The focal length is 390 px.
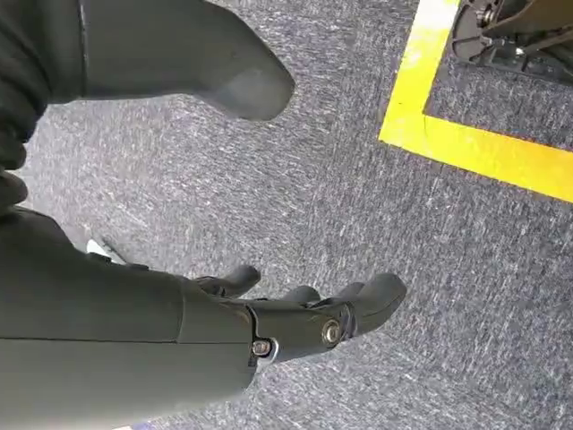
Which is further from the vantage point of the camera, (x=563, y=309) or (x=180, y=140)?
(x=180, y=140)

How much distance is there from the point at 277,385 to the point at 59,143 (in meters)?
1.07

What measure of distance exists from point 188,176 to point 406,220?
538 mm

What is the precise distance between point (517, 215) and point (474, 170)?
0.08 m

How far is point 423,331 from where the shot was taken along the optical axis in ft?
2.00

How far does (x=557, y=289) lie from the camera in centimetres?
49.4

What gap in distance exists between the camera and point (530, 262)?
511 mm

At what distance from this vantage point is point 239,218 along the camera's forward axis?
33.14 inches

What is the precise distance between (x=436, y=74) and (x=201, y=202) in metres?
0.57

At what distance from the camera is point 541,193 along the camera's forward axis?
496 mm

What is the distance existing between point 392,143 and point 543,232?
0.25 meters

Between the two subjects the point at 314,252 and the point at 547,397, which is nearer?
the point at 547,397

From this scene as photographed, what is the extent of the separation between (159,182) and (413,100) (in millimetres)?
667

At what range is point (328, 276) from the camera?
714mm

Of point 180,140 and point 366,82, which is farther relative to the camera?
point 180,140

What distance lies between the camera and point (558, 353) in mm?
499

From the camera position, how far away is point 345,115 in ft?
2.18

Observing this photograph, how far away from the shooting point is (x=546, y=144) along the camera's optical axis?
48.8 cm

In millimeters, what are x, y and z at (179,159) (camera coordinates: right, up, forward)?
(-257, 133, 945)

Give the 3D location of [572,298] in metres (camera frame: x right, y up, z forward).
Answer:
(0.370, -0.108, 0.484)

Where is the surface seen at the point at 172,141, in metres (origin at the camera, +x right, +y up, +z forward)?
(-0.277, 0.180, 0.952)
